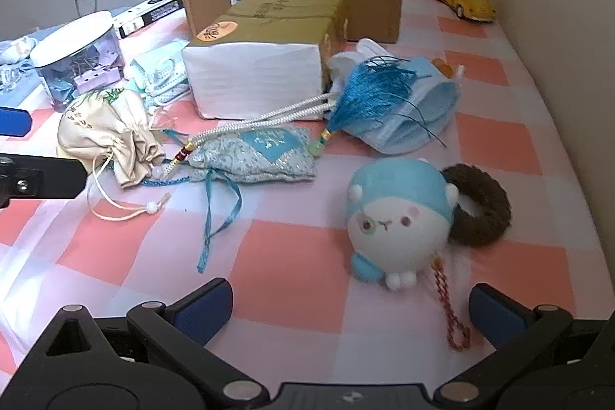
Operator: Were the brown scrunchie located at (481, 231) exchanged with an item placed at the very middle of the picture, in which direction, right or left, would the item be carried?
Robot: right
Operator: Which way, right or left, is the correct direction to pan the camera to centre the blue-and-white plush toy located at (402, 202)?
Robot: right
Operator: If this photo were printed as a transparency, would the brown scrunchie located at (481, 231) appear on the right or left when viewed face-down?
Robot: left
